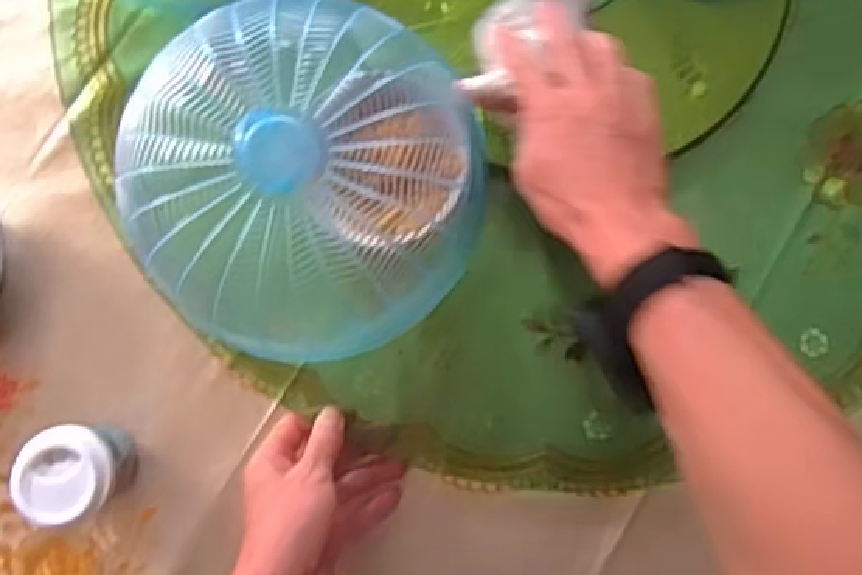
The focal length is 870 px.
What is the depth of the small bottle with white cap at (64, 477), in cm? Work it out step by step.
Edge pixels: (8, 477), (133, 477)
Physical size ≈ 8.2 cm
Size in pixels = 133 − 8 = 125 px
Depth = focal length × physical size / size in pixels = 870 × 8.2 / 125 = 57.1 cm
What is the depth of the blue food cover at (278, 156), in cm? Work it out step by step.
Edge pixels: (299, 0), (299, 367)
Physical size ≈ 24.7 cm
Size in pixels = 367 − 0 = 367 px
Depth = focal length × physical size / size in pixels = 870 × 24.7 / 367 = 58.6 cm
